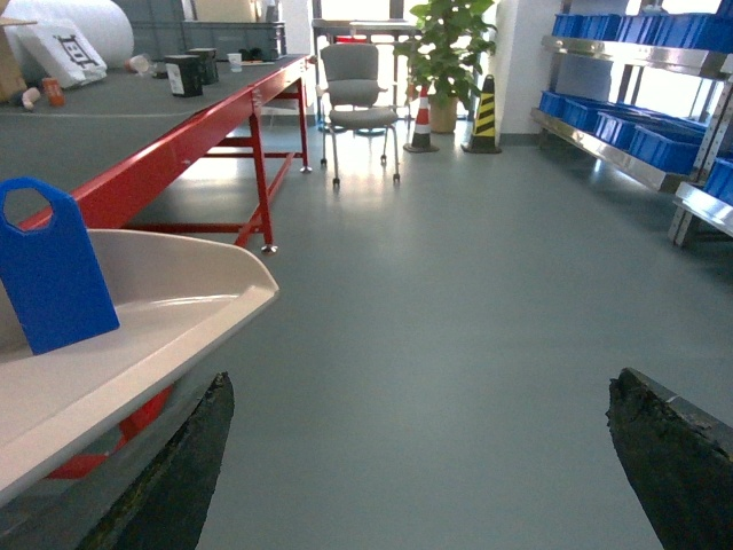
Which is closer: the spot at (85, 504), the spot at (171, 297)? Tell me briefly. Should be the spot at (85, 504).
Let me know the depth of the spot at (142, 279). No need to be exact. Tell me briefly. Maybe 304 millimeters.
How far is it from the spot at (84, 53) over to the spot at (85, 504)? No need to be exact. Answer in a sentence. The distance is about 2512 millimeters.
